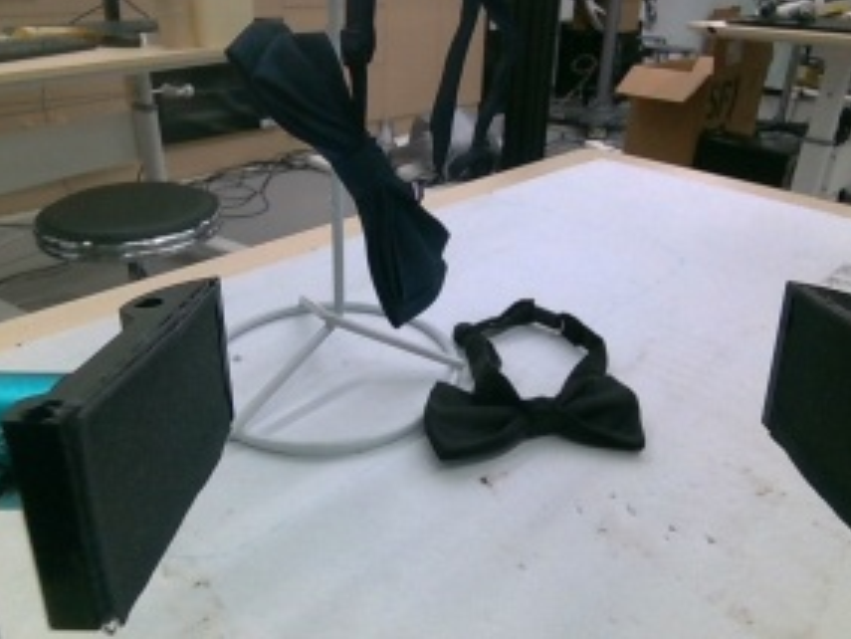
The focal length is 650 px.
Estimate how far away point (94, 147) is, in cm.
178.5
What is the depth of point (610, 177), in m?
0.67
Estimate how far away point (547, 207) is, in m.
0.57
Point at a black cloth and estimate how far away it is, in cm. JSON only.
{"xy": [285, 64], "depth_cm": 21.0}
